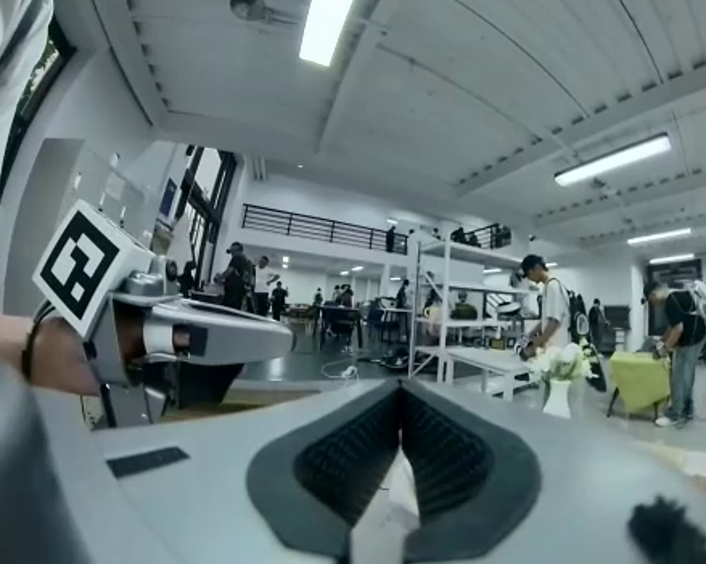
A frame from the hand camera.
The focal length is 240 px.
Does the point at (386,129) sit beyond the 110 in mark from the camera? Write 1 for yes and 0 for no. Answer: 0
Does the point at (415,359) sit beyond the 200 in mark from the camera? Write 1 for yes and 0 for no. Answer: 0
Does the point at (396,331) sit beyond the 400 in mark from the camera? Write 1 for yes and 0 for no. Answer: 0
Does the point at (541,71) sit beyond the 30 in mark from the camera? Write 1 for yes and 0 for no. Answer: 1
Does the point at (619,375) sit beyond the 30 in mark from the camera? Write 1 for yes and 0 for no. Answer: 1
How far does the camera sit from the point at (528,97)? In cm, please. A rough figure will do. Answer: Approx. 133 cm
